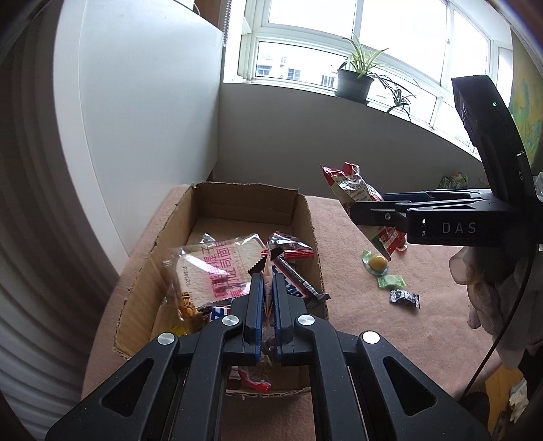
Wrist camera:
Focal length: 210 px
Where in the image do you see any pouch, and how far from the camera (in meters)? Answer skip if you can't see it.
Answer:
(356, 193), 0.162 meters
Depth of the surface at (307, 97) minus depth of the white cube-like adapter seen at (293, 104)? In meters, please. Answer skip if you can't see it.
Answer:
skip
